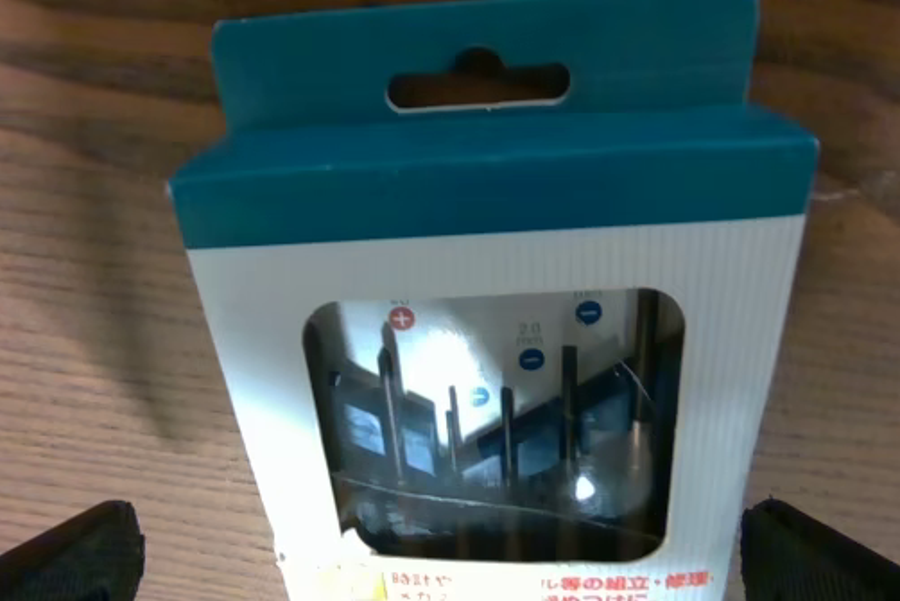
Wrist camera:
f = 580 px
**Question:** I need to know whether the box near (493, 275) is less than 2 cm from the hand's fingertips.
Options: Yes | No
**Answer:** No

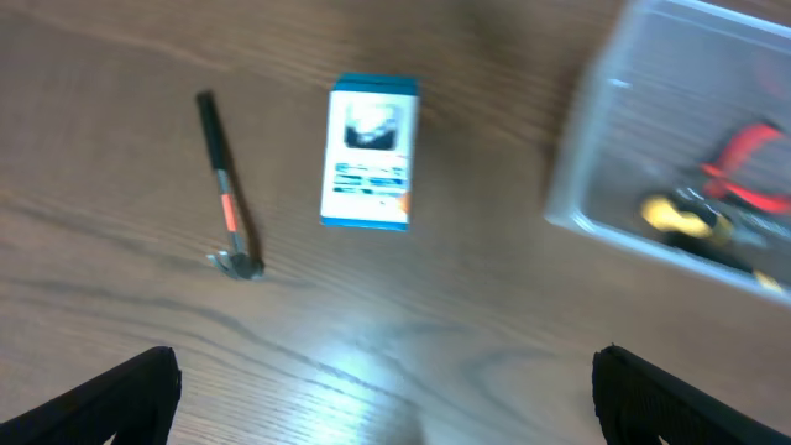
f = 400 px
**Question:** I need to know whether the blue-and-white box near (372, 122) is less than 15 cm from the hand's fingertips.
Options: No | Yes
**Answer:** No

